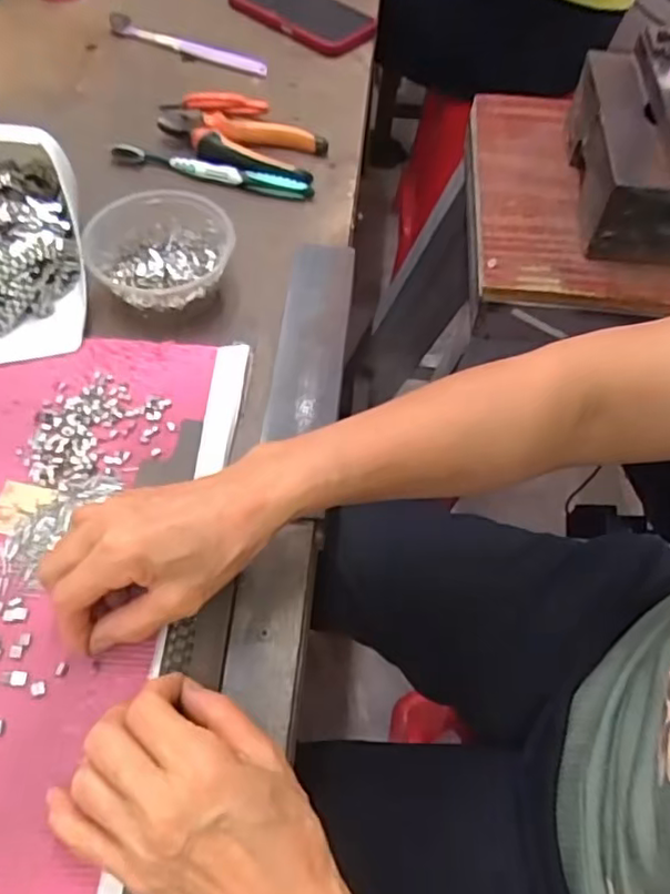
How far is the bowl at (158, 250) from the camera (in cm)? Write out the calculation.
Edge pixels: (82, 250), (234, 250)
Real size across the view ≈ 11.5 cm
Size in pixels = 234 - 82 = 152 px
Focal length ≈ 700 px
Distance from the camera = focal length * real size / size in pixels = 700 * 11.5 / 152 = 53.0 cm
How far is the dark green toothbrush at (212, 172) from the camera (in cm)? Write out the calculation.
Edge pixels: (110, 151), (313, 195)
Real size across the view ≈ 18.3 cm
Size in pixels = sqrt((313 - 110)^2 + (195 - 151)^2) = 208 px
Distance from the camera = focal length * real size / size in pixels = 700 * 18.3 / 208 = 61.6 cm
